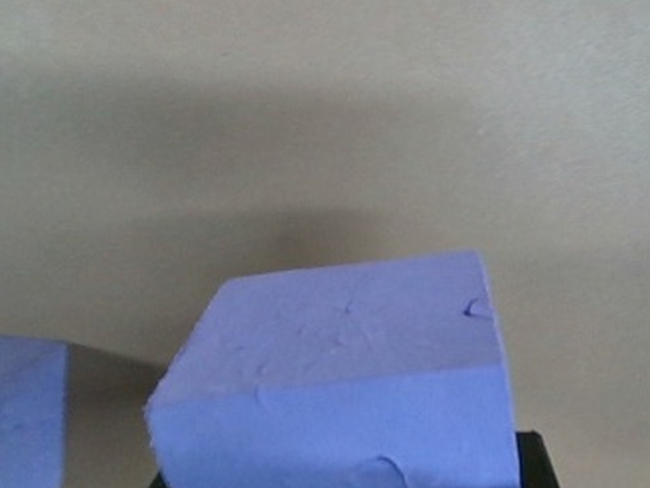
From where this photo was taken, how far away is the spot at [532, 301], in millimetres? 277 mm
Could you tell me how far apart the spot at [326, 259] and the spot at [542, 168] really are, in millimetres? 85 mm
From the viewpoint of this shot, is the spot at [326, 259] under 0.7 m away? yes
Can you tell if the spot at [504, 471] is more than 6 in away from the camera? no
